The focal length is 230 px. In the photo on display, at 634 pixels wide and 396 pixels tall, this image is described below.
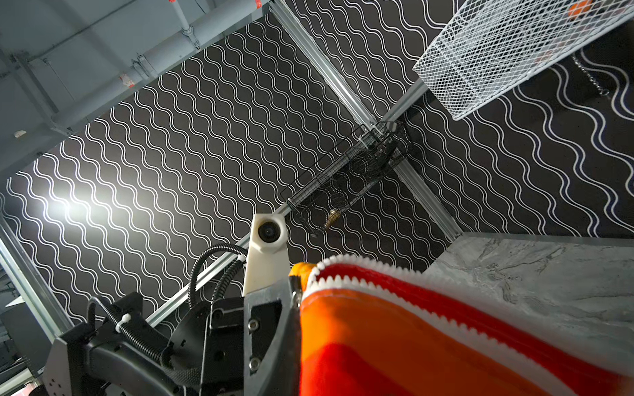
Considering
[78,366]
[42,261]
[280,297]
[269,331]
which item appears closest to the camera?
[280,297]

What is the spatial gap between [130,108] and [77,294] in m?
0.511

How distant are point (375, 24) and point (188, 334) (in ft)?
2.179

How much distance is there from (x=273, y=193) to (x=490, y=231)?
61.9cm

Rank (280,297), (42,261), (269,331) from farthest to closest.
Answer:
(42,261) → (269,331) → (280,297)

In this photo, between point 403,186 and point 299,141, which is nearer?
point 299,141

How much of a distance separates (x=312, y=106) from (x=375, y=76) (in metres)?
0.218

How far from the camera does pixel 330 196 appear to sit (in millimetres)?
728

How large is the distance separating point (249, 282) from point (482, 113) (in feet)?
1.762

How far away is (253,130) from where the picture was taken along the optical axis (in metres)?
0.705

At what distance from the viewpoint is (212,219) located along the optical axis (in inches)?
25.74

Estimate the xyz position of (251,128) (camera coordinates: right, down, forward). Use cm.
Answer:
(-21.4, -20.9, 70.5)

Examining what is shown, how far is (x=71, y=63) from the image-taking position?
184.0 cm

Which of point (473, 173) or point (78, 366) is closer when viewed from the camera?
point (78, 366)

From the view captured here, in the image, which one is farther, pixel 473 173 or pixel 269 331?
pixel 473 173

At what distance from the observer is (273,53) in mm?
754

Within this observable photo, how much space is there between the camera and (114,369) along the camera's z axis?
0.795 ft

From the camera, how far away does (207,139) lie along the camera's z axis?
2.214ft

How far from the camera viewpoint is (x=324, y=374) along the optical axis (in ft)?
0.205

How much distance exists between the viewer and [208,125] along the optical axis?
2.231 ft

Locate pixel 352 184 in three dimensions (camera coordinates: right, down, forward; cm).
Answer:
(11.1, -4.2, 74.6)

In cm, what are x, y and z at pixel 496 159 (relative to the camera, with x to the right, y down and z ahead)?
(38.8, -8.0, 51.5)

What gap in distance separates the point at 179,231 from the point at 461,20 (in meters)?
0.734
